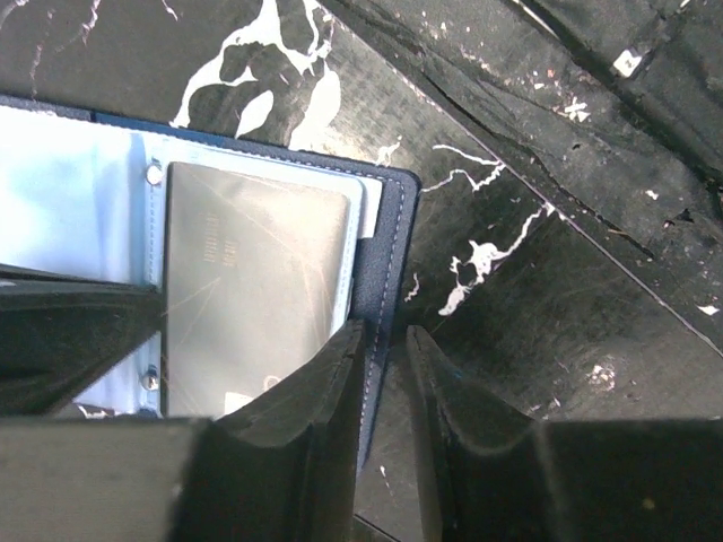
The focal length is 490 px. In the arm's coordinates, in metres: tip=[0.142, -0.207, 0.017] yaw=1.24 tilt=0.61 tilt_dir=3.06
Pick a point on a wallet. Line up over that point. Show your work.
Wallet: at (69, 191)
Spot straight below the gripper: (384, 331)
Offset right in the image ≈ -0.096 m
Offset up in the image ≈ 0.042 m
Image right, in the arm's axes = (cos(yaw), sin(yaw)) = (cos(1.24), sin(1.24)) = (0.325, 0.946)
Image up, in the arm's axes = (-sin(yaw), cos(yaw)) = (-0.946, 0.325)
Move = offset right × image right + offset up × image up = -0.096 × (0.325, 0.946) + 0.042 × (-0.946, 0.325) = (-0.071, -0.077) m
Goal = tip + move = (0.142, -0.207) + (-0.071, -0.077) = (0.071, -0.284) m
Length of the move = √((-0.071)² + (-0.077)²) = 0.105 m
Lined up to begin with (within 0.02 m)? 0.105 ≥ 0.02, so no
